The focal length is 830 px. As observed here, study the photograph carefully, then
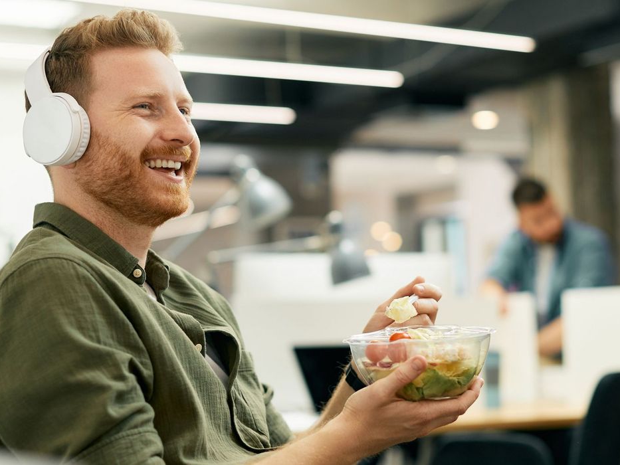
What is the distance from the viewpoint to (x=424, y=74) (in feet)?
23.3

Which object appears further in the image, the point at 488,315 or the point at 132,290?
the point at 488,315

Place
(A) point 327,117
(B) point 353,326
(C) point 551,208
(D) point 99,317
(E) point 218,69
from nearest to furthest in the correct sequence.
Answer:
1. (D) point 99,317
2. (B) point 353,326
3. (C) point 551,208
4. (E) point 218,69
5. (A) point 327,117

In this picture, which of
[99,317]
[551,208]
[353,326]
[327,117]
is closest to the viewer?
[99,317]

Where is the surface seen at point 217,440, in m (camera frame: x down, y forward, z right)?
(0.29, 1.17, -0.13)

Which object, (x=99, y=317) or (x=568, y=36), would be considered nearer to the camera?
(x=99, y=317)

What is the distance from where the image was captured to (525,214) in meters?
4.48

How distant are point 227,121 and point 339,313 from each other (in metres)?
5.35

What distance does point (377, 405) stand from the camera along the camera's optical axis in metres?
1.01

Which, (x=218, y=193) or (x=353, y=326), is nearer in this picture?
(x=353, y=326)

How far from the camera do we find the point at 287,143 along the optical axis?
881 centimetres

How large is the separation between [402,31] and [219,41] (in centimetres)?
273

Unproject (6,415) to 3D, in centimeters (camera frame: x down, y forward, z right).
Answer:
(21, 96, -35)

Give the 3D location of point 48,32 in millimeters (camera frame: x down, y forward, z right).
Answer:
(-1242, 5206, -1624)

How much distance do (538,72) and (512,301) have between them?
142 inches

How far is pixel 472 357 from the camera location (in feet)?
3.45

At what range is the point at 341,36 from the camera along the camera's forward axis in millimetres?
7218

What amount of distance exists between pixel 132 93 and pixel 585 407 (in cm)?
252

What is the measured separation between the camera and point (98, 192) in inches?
47.4

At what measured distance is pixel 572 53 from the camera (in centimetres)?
602

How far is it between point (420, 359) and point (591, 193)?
18.4ft

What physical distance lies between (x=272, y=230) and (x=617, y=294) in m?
6.42

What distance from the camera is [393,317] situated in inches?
47.2
